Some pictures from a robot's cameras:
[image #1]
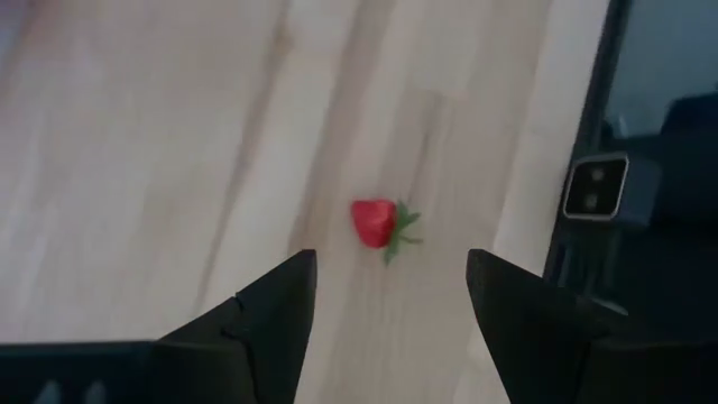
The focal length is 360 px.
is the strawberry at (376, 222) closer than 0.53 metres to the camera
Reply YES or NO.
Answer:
YES
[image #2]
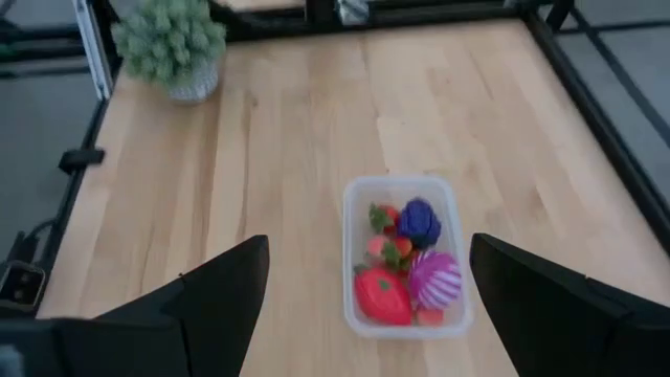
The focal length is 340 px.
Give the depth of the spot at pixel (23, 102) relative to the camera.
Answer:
approximately 0.554 metres
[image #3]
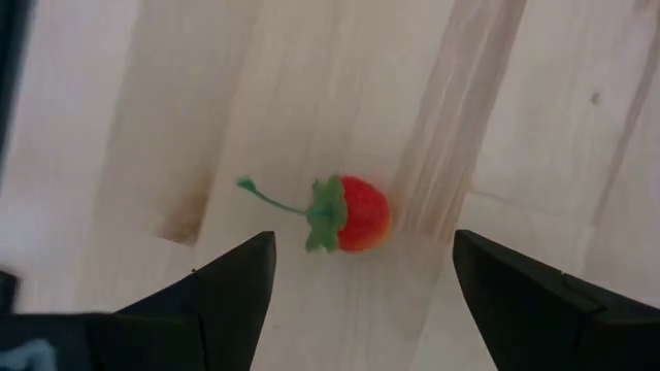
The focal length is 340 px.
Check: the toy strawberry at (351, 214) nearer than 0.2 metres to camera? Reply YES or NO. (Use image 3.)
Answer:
YES
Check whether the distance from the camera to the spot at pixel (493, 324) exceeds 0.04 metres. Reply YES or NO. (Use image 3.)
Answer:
YES
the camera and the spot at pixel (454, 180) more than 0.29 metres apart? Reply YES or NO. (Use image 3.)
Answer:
NO
